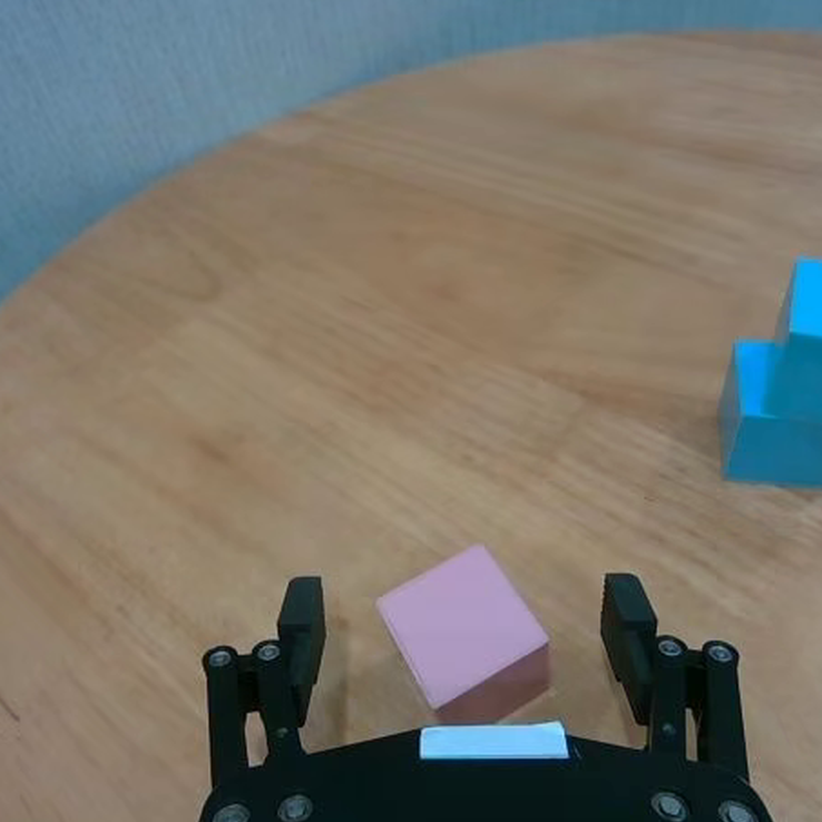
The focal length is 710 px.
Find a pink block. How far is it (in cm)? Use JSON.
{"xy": [469, 637], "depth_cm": 16.1}
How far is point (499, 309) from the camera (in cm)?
28.1
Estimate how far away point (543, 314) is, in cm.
27.5
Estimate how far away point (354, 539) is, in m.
0.219
